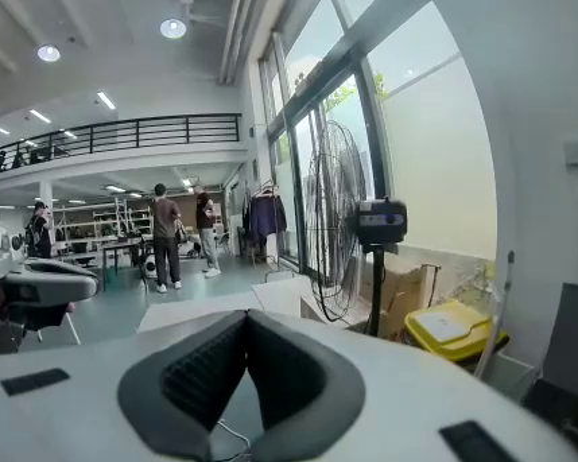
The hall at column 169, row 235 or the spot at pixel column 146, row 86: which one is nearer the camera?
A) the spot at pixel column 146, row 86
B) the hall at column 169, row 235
B

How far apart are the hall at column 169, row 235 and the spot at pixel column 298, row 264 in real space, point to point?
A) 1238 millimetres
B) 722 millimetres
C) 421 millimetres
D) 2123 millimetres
D

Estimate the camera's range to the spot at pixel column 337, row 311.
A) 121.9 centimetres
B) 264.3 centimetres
A

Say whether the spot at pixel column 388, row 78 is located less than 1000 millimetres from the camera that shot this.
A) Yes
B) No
B

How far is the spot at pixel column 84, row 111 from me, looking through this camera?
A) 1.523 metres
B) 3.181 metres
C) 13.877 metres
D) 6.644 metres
B

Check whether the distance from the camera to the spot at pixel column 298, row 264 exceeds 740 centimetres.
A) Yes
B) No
B

